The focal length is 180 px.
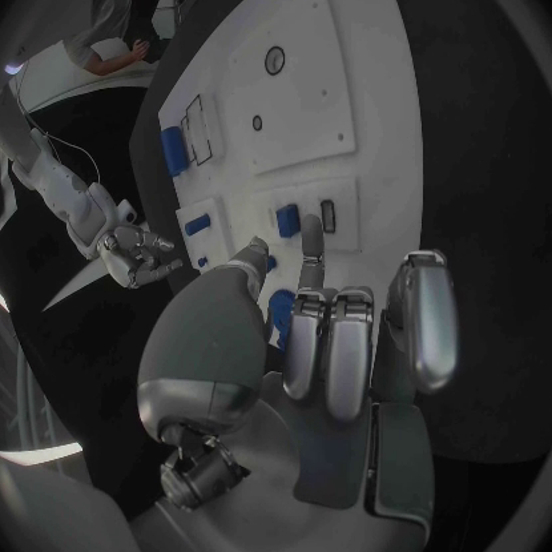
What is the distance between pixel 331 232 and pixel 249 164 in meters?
0.099

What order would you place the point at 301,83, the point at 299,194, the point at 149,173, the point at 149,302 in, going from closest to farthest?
the point at 301,83
the point at 299,194
the point at 149,173
the point at 149,302

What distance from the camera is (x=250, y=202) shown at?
0.648 ft

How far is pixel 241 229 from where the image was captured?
0.225 metres

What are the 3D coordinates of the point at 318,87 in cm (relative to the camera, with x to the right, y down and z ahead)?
(3.1, -11.0, 10.0)

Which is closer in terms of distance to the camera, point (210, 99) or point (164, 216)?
point (210, 99)

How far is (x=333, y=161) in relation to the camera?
127 millimetres

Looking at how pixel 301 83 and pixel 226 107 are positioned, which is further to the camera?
pixel 226 107

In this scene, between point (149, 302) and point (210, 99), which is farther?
point (149, 302)

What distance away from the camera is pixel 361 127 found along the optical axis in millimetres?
103

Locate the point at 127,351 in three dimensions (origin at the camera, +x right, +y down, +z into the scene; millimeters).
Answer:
(-1047, 433, 961)

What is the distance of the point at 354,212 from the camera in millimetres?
126

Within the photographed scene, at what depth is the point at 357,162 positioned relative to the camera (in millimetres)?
116

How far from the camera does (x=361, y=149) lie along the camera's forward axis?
0.111 metres

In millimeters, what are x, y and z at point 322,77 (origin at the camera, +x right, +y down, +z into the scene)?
(34, -114, 96)

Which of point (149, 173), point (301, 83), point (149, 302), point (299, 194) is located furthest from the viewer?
point (149, 302)

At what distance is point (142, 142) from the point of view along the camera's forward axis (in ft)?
1.154

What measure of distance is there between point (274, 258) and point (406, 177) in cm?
15.1

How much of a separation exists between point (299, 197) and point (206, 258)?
195 millimetres

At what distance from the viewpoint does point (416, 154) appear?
0.288 feet

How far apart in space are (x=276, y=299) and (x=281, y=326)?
0.027 m

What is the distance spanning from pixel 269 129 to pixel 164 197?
0.340 meters

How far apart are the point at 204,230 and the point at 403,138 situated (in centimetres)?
26.2
